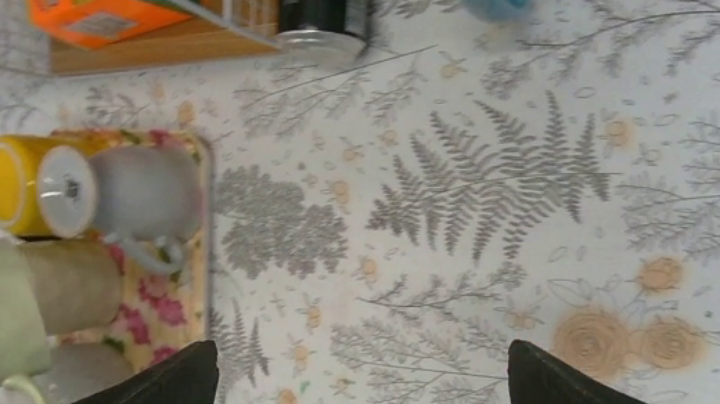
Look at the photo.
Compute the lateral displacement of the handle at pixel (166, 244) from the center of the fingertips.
16.3 cm to the left.
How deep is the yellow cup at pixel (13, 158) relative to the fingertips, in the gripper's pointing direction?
Approx. 26.8 cm.
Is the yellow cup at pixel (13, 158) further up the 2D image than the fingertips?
Yes.
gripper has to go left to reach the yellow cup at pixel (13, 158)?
Yes.
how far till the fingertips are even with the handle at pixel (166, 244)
Approx. 22.8 cm.
